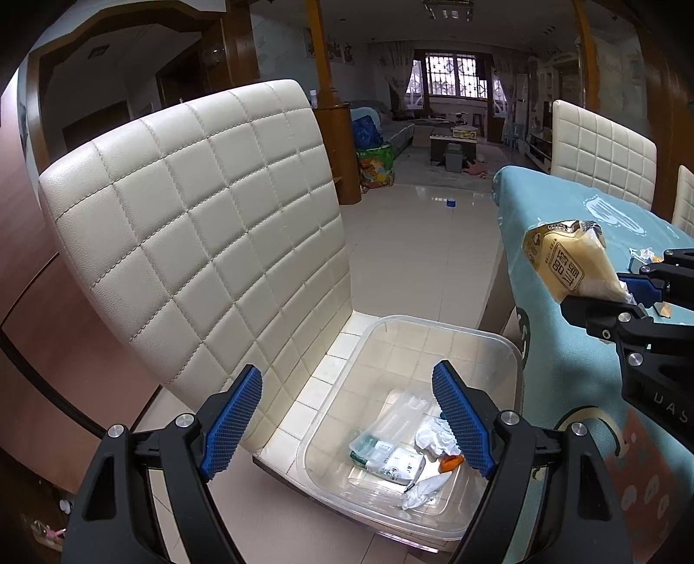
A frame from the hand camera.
| farther from lens, the surface at (217, 124) or the orange peel at (449, 463) | The orange peel at (449, 463). |
| more distant of the chair seat at (299, 412) / the surface at (425, 132) | The surface at (425, 132). |
| depth reading for the surface at (463, 362) | 14.4in. |
